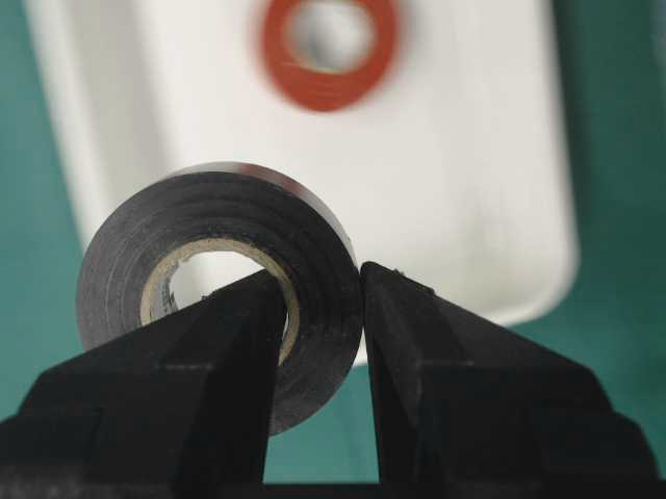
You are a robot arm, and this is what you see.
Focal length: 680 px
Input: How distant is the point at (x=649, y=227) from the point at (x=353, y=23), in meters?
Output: As the crow flies, the point at (x=353, y=23) to the point at (x=649, y=227) is 0.208 m.
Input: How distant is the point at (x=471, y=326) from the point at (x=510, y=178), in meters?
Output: As the crow flies, the point at (x=510, y=178) to the point at (x=471, y=326) is 0.271 m.
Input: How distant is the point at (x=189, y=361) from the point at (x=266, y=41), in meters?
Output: As the crow flies, the point at (x=266, y=41) to the point at (x=189, y=361) is 0.261 m.
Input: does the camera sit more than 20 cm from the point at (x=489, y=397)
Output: no
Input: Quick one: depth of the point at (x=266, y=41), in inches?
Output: In this image, the depth of the point at (x=266, y=41) is roughly 12.8 in.
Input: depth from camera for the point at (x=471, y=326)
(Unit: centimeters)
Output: Measured from the camera, the point at (x=471, y=326) is 10.6 cm away.
